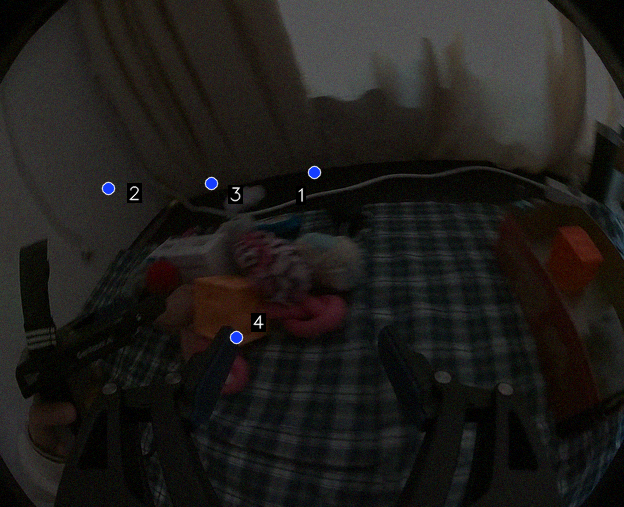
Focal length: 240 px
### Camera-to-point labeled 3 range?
I'd say 55.7 cm.

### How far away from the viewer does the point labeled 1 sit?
I'd estimate 48.3 cm.

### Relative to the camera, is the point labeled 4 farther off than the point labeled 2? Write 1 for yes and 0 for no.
0

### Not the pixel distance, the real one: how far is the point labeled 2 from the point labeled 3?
The distance is about 29.4 cm.

